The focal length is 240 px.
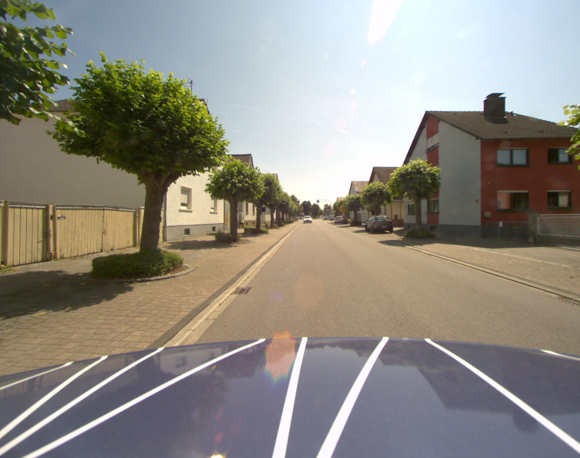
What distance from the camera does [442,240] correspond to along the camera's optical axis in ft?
46.3

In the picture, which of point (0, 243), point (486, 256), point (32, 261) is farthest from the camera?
point (486, 256)

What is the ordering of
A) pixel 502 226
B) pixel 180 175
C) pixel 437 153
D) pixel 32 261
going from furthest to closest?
pixel 437 153, pixel 502 226, pixel 32 261, pixel 180 175

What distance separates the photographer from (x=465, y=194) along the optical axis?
50.5 feet

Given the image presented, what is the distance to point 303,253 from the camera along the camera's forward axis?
35.8 feet

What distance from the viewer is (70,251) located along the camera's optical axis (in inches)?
323

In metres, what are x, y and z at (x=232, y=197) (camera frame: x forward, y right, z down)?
(13.36, -3.11, -1.77)

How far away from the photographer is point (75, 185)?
13.1 metres

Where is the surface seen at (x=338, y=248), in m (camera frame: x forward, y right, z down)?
(11.68, 2.45, 0.93)

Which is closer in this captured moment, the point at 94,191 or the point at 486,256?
the point at 486,256

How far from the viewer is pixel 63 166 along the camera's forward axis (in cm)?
1306

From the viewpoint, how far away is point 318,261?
8603mm

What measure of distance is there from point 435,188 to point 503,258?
838cm

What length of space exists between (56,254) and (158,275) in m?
4.36

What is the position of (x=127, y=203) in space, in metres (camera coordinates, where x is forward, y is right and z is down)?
(12.92, -8.33, -1.33)

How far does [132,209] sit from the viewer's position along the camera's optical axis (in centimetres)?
1291

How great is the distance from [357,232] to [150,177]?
1884 cm

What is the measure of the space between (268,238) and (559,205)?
18.7 metres

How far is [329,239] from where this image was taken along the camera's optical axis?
15.6 meters

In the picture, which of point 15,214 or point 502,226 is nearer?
point 15,214

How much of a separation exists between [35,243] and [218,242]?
6947mm

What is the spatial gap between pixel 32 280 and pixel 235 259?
5121 mm

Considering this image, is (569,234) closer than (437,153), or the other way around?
(569,234)
